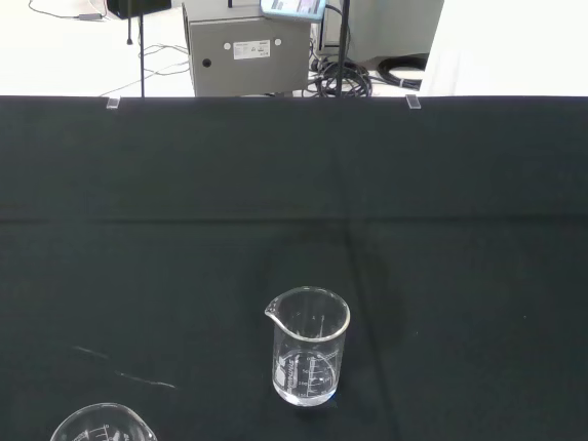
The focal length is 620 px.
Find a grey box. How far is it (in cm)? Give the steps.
Pixel: (244, 46)
Edges: (188, 48), (309, 48)
Apparent size = 309 - 188 = 121 px
Physical size ≈ 43.4 cm
Distance from the camera = focal length × physical size / apparent size = 620 × 43.4 / 121 = 222.4 cm
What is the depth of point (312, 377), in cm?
57.4
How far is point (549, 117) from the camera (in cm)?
102.1
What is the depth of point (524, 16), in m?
1.523
